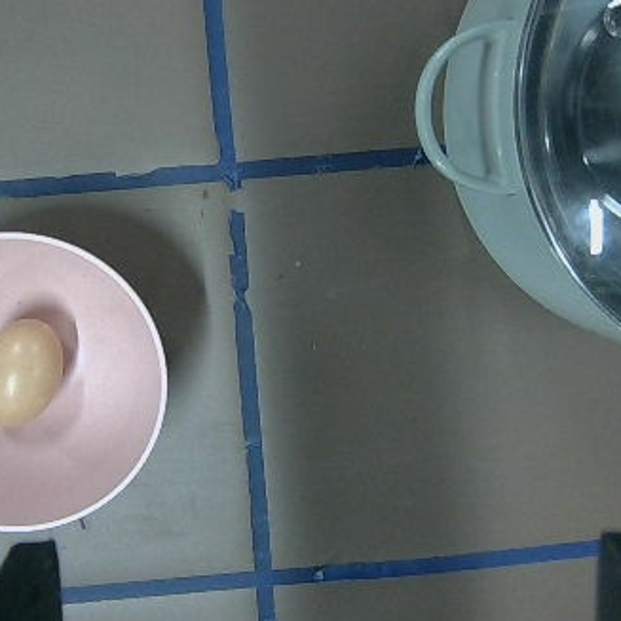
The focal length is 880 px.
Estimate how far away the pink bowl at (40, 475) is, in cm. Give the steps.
Physical size ≈ 14.8 cm
Opposite edges: (12, 232), (12, 530)
Apparent size = 530 - 232 = 298 px
Depth = focal length * physical size / apparent size = 880 * 14.8 / 298 = 43.7 cm
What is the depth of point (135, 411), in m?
0.464
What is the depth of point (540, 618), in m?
0.521
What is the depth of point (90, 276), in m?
0.459
